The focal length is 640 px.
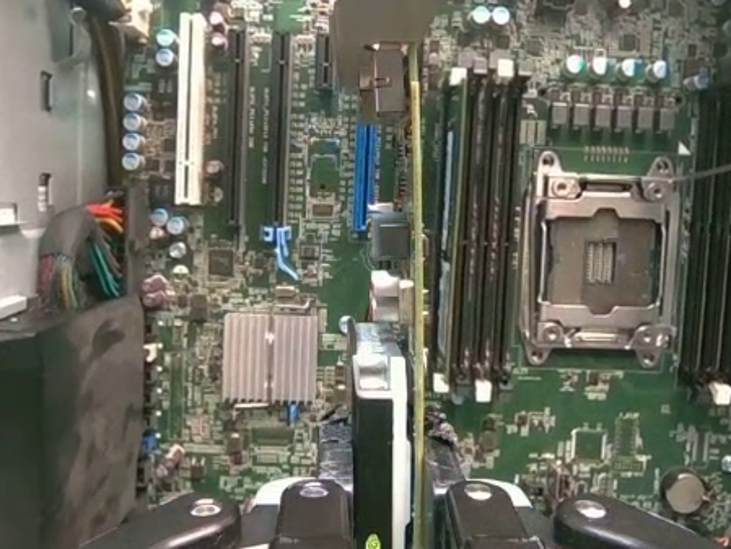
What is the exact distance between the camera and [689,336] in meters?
0.32

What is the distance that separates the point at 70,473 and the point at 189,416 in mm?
97

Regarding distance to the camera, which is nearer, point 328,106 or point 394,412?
point 394,412

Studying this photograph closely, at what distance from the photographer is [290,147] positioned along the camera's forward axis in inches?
11.85

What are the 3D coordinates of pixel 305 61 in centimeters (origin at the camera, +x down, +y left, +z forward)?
(-10.1, 2.8, 29.7)

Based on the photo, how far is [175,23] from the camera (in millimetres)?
292

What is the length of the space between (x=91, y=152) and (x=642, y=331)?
270 mm

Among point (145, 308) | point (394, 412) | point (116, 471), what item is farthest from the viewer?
point (145, 308)

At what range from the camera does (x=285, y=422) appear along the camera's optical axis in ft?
1.04

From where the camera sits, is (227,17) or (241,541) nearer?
(241,541)

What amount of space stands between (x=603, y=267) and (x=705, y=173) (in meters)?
0.06

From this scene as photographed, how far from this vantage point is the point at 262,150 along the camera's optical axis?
0.30 m

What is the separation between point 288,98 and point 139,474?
0.19 meters

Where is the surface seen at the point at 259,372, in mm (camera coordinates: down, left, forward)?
(46, 50, 307)

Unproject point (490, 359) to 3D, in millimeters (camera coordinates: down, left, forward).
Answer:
(41, -60, 313)

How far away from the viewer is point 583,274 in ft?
1.02

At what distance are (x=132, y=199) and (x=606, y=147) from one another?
0.22 m

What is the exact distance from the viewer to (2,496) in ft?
0.61

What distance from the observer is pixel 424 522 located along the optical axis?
125mm

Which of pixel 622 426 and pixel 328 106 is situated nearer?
pixel 328 106

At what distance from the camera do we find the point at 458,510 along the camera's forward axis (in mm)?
104

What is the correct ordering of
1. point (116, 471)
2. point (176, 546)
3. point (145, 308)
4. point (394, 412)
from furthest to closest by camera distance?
point (145, 308)
point (116, 471)
point (394, 412)
point (176, 546)
